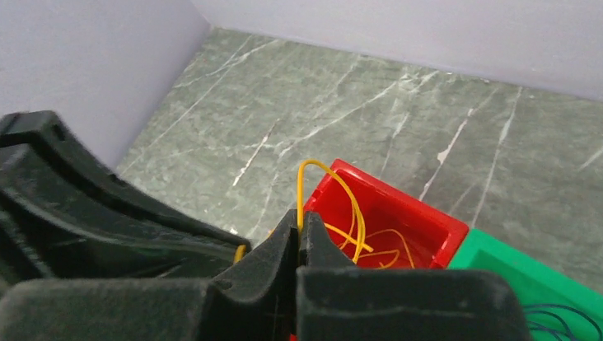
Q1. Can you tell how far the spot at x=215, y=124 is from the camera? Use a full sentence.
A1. The z-distance from the camera to the spot at x=215, y=124 is 21.2 in.

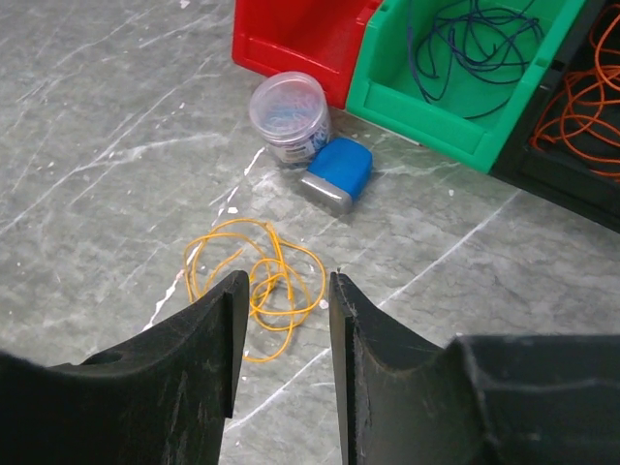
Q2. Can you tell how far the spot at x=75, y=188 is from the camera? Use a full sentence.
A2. The z-distance from the camera to the spot at x=75, y=188 is 15.6 in.

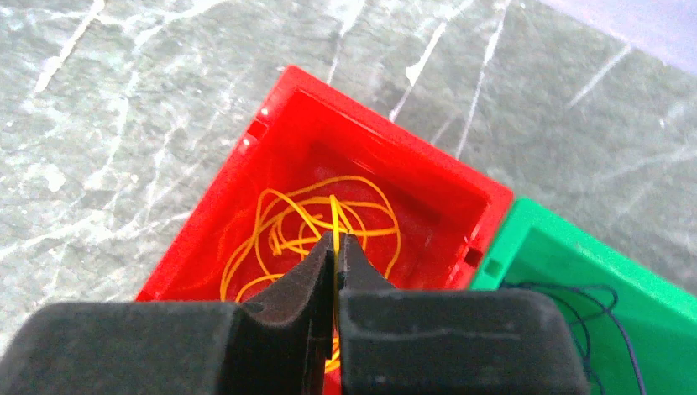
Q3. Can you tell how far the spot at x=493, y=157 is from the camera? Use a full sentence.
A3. The z-distance from the camera to the spot at x=493, y=157 is 9.6 in.

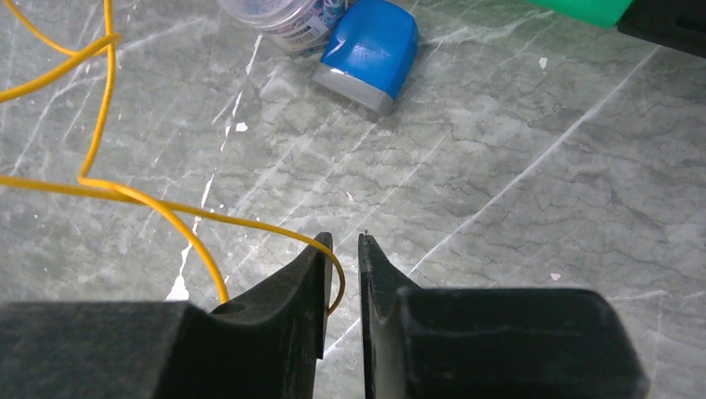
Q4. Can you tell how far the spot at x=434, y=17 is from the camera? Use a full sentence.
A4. The z-distance from the camera to the spot at x=434, y=17 is 7.7 in.

